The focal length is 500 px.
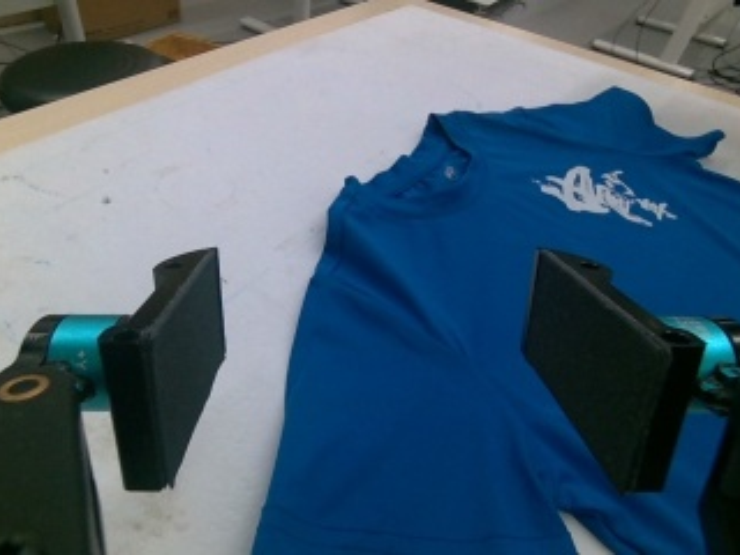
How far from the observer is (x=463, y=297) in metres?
0.270

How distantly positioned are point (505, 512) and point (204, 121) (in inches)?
12.98

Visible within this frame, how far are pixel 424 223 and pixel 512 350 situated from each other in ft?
0.332

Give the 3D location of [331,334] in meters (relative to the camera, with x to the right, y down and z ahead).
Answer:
(-0.019, 0.027, 0.242)

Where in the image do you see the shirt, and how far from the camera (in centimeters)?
[489,336], 25.3 centimeters

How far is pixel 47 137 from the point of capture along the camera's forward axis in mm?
334

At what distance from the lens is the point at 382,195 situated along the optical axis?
0.324 m

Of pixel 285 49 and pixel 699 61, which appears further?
pixel 699 61

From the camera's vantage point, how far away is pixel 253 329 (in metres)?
0.241

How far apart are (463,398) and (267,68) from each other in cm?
36.5

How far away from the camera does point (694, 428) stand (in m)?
0.239

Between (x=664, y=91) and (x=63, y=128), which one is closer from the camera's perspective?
(x=63, y=128)

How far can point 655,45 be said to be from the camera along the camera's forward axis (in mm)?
2642

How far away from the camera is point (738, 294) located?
31.4cm

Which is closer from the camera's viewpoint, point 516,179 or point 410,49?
point 516,179

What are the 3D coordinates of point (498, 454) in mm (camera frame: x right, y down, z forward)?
(52, 73, 211)

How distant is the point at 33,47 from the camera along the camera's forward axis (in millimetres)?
1792
